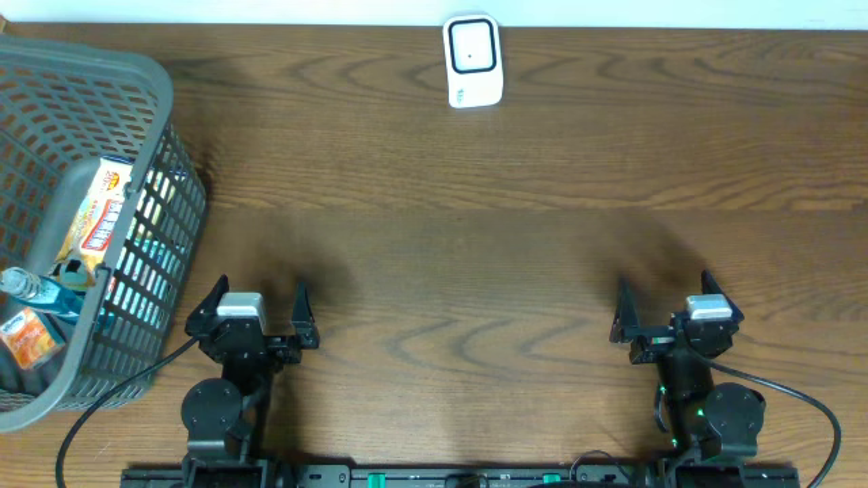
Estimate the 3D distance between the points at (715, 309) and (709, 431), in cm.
19.7
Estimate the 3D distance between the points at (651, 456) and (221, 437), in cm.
48.8
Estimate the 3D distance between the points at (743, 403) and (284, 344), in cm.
47.5
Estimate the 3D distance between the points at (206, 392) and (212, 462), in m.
0.08
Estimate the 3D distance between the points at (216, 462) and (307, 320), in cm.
17.1
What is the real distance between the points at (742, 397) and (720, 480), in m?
0.10
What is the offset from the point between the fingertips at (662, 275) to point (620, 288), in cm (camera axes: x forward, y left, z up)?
-0.1, 5.2, -1.5
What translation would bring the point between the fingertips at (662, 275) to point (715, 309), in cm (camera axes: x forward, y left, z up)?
-0.7, -6.2, -4.1
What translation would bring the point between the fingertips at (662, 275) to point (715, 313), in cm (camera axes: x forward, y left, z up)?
-0.8, -6.2, -4.6
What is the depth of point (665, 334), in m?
0.70
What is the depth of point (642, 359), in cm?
73.4
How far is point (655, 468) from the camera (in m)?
0.71
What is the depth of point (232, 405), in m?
0.59
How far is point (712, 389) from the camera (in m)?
0.60
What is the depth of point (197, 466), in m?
0.64
